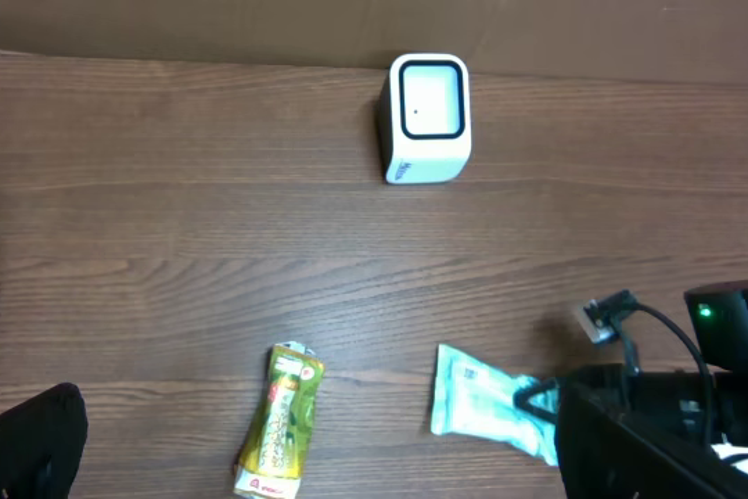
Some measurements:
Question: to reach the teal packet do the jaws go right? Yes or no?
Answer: yes

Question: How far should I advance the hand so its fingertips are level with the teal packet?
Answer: 26.0 cm

